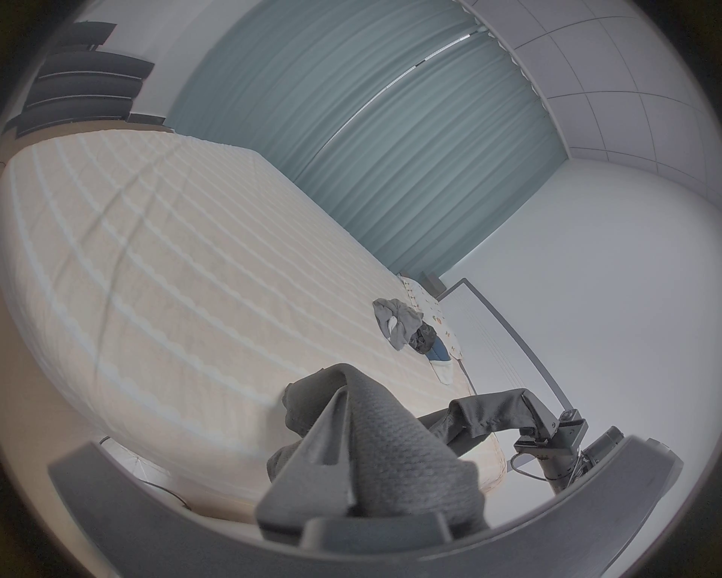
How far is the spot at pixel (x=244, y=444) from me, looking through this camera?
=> 17.7 cm
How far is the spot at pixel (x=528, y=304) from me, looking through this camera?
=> 108.0 cm
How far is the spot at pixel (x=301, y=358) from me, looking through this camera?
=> 35.2 cm
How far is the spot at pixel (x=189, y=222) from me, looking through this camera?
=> 32.3 cm
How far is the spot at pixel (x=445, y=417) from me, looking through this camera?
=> 18.4 cm
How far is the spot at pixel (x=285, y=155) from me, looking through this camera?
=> 137.9 cm
